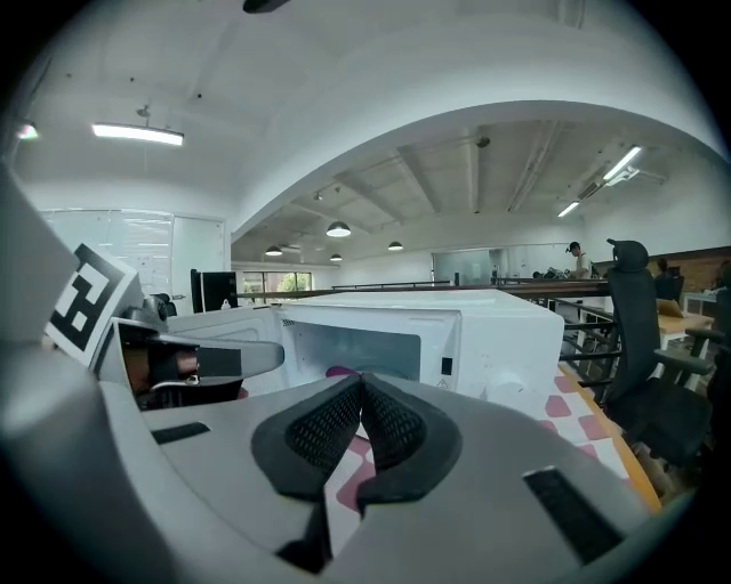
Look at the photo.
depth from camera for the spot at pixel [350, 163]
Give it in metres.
The camera is 1.351 metres from the spot at pixel [350, 163].
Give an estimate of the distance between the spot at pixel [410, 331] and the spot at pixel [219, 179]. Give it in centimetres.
Best guess: 407.1 centimetres.
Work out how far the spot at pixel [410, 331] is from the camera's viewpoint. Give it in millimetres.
That's 198 millimetres.
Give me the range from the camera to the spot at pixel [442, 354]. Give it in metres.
Close to 0.179 metres.
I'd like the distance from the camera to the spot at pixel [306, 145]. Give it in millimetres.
1511 millimetres from the camera.
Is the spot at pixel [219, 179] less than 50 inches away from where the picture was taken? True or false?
False
